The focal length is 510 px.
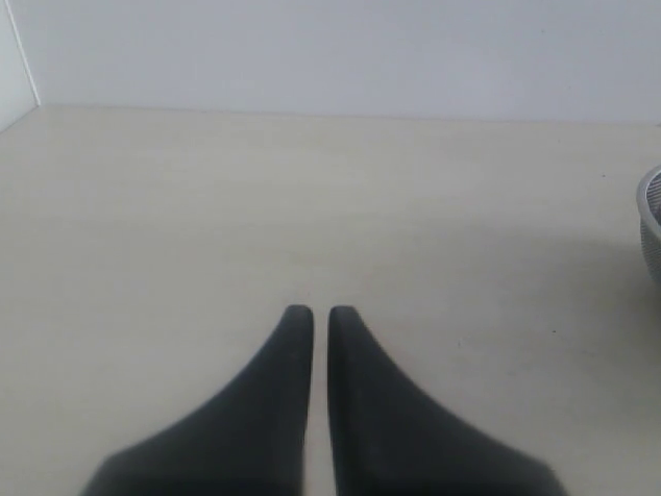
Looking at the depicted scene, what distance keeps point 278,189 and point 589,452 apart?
34.7cm

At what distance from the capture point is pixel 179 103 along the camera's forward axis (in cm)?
68.1

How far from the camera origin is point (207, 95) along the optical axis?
0.670 m

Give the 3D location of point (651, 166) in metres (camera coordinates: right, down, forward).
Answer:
(0.345, -0.088, 0.556)

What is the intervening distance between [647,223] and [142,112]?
1.970 feet

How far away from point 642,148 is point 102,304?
0.586 metres

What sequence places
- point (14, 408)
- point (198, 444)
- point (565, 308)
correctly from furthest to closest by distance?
point (565, 308)
point (14, 408)
point (198, 444)

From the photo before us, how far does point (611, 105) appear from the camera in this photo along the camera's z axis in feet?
2.061

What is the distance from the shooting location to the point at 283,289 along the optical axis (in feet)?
1.304

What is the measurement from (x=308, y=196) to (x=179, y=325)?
0.196 meters

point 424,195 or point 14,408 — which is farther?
point 424,195

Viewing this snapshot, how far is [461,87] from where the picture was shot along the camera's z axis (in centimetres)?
63.0

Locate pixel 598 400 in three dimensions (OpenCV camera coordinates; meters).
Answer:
(0.161, 0.092, 0.317)

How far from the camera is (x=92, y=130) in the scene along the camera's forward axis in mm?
636

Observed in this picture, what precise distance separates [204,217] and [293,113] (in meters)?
0.255

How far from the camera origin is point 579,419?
30.7 centimetres

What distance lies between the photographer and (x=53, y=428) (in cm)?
30.3

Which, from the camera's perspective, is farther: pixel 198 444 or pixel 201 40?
pixel 201 40

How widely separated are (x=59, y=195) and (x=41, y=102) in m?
0.271

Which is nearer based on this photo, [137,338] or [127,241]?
[137,338]

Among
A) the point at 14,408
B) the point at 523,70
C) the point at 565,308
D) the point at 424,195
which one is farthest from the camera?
the point at 523,70

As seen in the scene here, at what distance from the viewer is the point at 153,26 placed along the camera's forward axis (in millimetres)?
620

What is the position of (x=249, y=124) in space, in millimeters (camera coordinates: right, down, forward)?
(-104, -159, 653)
